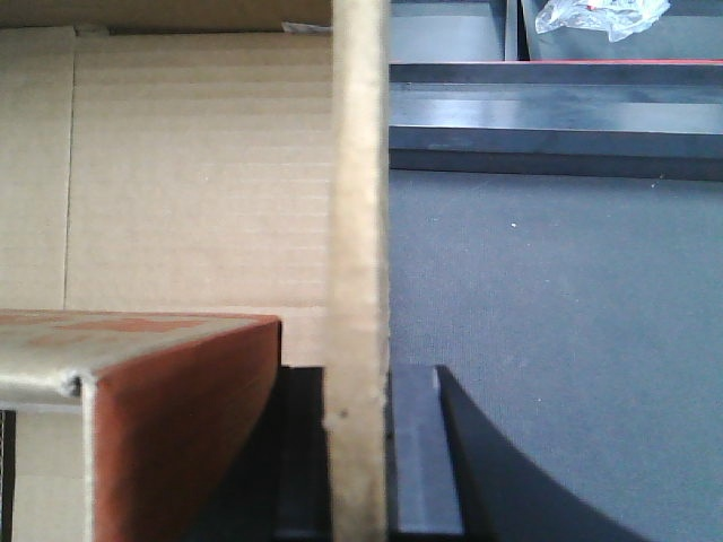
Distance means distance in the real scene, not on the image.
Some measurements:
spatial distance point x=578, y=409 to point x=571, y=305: 117 mm
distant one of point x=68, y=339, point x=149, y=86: point x=149, y=86
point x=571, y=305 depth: 607 mm
